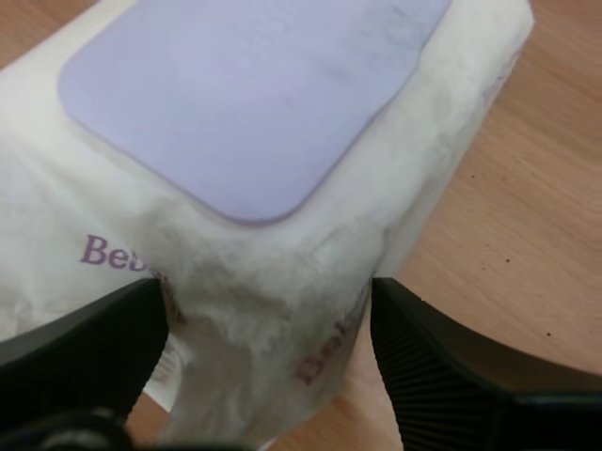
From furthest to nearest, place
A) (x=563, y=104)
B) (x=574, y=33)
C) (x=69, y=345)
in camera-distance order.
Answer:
(x=574, y=33), (x=563, y=104), (x=69, y=345)

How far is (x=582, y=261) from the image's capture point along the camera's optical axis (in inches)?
6.55

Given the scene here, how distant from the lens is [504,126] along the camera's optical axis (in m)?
0.193

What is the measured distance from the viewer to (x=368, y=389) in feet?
0.438

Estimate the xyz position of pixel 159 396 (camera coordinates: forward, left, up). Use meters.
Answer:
(0.121, 0.049, -0.058)

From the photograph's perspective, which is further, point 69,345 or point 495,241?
point 495,241

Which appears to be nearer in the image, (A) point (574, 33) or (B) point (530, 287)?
(B) point (530, 287)

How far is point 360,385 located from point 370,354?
0.012 meters

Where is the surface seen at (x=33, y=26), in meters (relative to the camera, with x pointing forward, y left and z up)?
(0.174, 0.131, 0.095)

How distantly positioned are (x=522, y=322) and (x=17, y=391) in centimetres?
16.6

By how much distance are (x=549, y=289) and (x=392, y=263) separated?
0.237 feet

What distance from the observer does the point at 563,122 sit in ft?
0.654

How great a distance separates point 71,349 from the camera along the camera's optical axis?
7.3 cm

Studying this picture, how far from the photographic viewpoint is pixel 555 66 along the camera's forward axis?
8.54 inches

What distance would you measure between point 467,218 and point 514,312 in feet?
0.147

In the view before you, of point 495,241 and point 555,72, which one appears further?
point 555,72

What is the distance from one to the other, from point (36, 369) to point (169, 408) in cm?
6.7

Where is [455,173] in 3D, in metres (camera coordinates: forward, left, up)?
(0.176, -0.072, 0.025)

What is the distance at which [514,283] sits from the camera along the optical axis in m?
0.158

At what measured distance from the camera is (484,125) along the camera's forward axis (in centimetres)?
19.1

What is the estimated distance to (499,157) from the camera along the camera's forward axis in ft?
0.604

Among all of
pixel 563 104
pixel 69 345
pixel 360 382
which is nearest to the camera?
pixel 69 345

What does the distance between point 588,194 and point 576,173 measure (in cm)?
1.3
